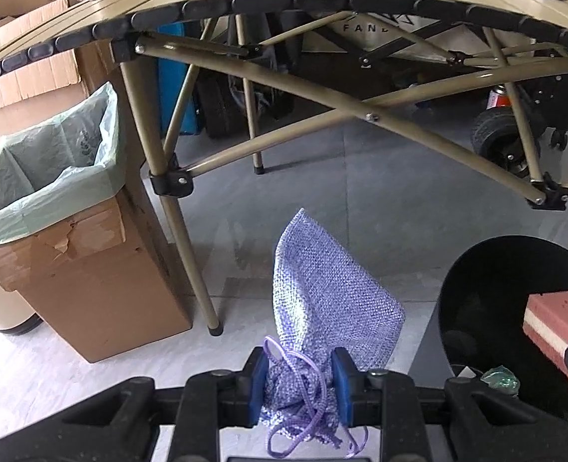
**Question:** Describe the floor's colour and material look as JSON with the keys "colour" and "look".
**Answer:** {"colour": "grey", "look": "smooth tiles"}

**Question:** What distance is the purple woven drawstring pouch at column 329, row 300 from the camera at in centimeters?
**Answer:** Roughly 19.9 centimetres.

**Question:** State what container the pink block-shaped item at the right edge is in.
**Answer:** The pink block-shaped item is in the round black bin.

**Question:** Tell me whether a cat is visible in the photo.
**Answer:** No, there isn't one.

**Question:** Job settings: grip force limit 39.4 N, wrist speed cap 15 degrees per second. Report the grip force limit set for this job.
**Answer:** 39.4 N

